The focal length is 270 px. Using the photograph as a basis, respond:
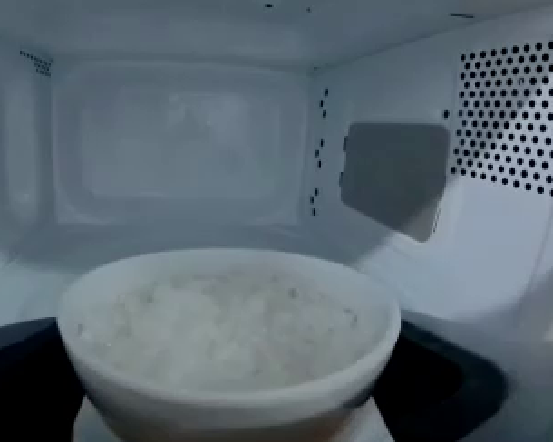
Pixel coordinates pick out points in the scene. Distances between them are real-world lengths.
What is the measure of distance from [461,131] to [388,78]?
7.8 cm

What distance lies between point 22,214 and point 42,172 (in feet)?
0.160

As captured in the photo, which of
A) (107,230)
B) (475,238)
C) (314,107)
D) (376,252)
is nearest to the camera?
(475,238)

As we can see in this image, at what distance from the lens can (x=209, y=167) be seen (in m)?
0.287

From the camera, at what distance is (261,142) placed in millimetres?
295

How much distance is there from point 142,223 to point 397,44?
0.287 meters

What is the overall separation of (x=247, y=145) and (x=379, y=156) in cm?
14.5

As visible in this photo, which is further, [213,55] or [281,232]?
[281,232]

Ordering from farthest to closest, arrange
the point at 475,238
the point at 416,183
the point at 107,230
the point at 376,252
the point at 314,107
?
the point at 314,107
the point at 107,230
the point at 376,252
the point at 416,183
the point at 475,238

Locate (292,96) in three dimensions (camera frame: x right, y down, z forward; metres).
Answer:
(0.021, -0.138, 0.289)

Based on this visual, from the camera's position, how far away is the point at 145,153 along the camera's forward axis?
0.259 metres

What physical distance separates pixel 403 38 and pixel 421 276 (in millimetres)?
155

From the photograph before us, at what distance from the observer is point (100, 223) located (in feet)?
0.845

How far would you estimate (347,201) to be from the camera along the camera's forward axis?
24.9 cm

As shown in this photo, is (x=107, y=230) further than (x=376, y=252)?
Yes

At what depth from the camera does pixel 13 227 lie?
0.175 metres

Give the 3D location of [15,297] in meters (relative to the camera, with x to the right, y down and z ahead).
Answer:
(-0.165, 0.057, 0.129)

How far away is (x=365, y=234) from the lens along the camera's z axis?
0.226 m

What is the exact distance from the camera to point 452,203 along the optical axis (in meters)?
0.145

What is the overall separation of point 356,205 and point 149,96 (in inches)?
8.91

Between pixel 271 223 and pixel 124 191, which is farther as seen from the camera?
pixel 271 223

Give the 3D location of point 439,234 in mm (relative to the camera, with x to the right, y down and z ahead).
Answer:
(96, 10, 155)

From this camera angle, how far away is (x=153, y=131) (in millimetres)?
254
